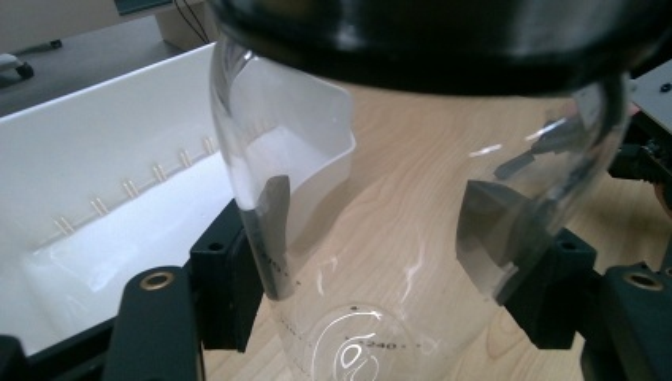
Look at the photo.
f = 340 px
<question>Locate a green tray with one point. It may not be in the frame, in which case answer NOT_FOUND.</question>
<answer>NOT_FOUND</answer>
